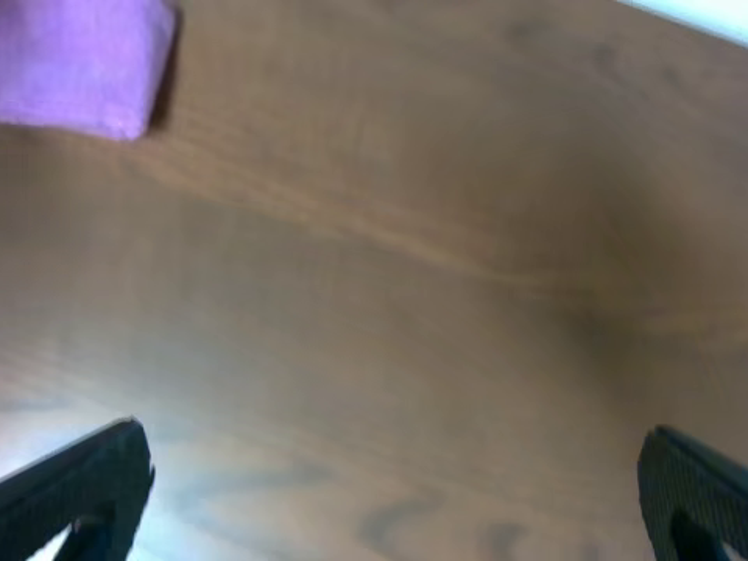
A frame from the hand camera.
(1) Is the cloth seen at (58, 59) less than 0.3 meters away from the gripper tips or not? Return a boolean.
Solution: false
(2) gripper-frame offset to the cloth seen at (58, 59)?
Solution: left by 0.263 meters, then up by 0.064 meters, then forward by 0.357 meters
